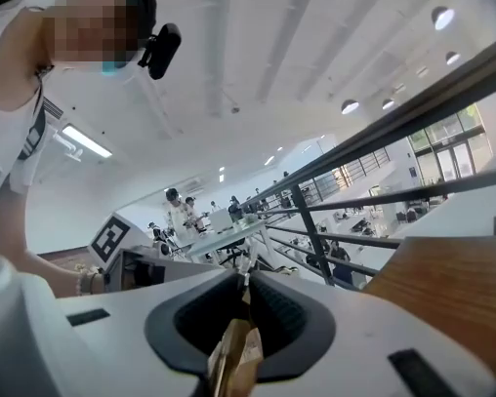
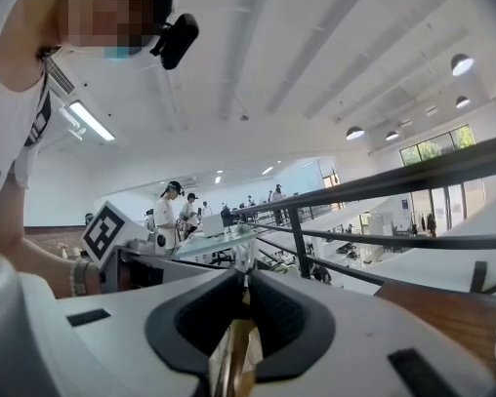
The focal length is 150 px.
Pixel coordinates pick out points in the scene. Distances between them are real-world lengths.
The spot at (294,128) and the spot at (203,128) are 2.84 metres apart.
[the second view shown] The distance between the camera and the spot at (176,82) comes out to 2.04 metres.
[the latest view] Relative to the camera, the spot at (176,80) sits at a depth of 2.00 metres.
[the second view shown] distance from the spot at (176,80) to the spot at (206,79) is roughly 0.68 metres
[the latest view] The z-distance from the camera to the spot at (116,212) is 0.14 metres.
